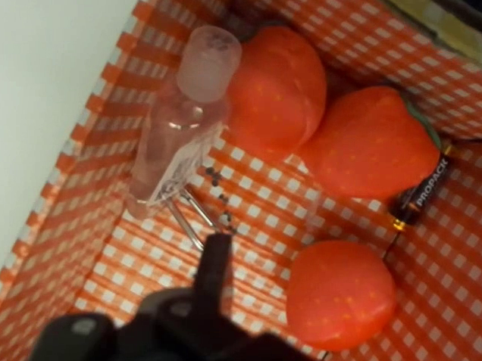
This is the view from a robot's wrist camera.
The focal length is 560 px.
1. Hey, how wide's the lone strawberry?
around 0.049 m
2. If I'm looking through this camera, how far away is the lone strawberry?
around 0.240 m
